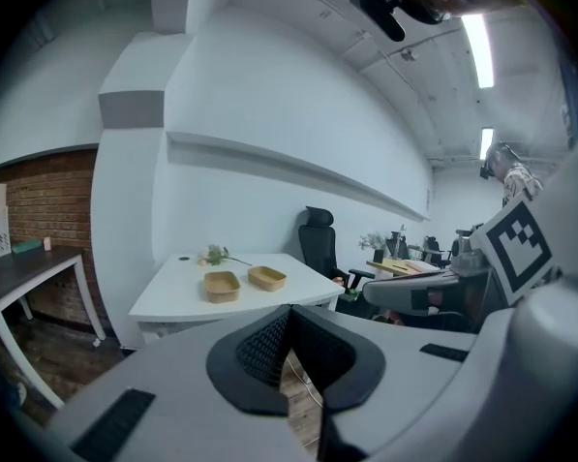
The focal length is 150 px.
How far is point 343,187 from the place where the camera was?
4.799 feet

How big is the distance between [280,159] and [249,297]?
965 millimetres

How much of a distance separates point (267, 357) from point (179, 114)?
3.612 feet

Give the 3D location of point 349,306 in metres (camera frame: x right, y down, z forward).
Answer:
(0.463, 0.575, 0.993)

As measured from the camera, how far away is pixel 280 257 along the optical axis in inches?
41.15

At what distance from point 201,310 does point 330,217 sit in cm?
119.4

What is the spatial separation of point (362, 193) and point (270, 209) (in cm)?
119.4

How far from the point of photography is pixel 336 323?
0.071 metres

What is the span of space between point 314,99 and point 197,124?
0.979 metres

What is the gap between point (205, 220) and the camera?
0.899 meters

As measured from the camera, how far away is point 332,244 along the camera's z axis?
1349 millimetres

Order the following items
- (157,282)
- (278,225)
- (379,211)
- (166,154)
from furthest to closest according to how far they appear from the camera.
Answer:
(379,211) → (278,225) → (166,154) → (157,282)

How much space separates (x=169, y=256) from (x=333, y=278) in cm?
130.4

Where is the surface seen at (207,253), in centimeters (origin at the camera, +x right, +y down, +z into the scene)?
(-43.4, 11.9, 72.0)

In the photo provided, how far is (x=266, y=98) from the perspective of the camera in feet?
2.692

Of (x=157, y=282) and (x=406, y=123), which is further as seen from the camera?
(x=406, y=123)

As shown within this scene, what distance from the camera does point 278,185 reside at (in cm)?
111.6

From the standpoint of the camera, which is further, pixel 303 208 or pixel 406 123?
pixel 406 123

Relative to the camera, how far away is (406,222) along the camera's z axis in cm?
243.4

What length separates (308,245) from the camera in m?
1.124

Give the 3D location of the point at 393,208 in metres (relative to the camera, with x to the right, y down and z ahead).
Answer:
(1.714, -0.368, 2.094)

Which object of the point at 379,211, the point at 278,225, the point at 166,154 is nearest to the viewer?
the point at 166,154
